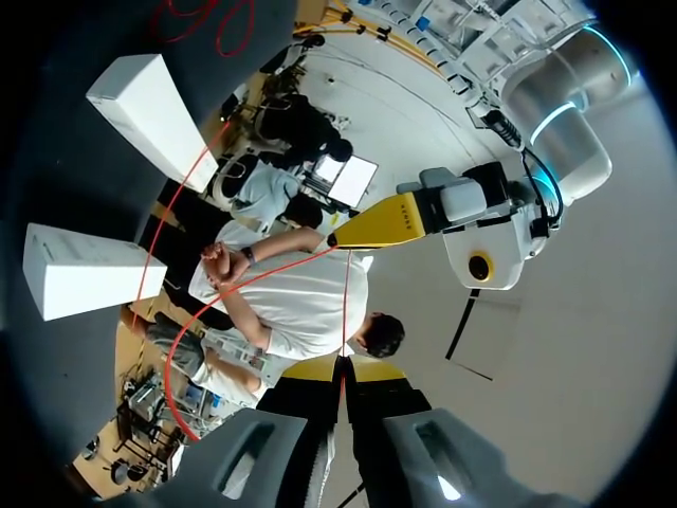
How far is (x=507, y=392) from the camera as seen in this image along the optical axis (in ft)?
3.266

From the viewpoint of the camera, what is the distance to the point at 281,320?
73.2 cm

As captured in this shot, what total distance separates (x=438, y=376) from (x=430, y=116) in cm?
275.0

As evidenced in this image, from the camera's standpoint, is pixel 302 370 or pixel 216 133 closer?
pixel 302 370

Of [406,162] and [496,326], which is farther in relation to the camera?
[406,162]

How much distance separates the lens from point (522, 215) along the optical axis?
14.0cm

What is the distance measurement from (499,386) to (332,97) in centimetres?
350.5

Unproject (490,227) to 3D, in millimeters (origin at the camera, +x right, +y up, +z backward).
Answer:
(118, 26, -152)

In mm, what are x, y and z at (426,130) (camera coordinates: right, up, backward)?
(1035, 1609, -2336)

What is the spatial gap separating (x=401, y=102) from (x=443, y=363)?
2.792m

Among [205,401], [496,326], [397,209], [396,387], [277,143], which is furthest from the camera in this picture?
[205,401]

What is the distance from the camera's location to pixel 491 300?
1564mm

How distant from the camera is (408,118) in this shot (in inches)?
89.08

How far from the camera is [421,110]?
2.060 m

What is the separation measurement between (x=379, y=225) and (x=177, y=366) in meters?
1.389

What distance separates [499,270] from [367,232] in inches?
4.85

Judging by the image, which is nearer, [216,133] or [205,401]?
[216,133]

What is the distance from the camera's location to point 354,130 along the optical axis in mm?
2916

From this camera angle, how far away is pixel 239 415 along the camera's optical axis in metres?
0.047

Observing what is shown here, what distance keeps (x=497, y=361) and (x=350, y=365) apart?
1.735m

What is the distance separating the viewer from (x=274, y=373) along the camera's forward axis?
3.765m

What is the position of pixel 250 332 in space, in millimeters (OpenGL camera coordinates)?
(-326, -256, -694)

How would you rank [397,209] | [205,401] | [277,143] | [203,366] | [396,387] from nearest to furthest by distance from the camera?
[396,387] → [397,209] → [203,366] → [277,143] → [205,401]
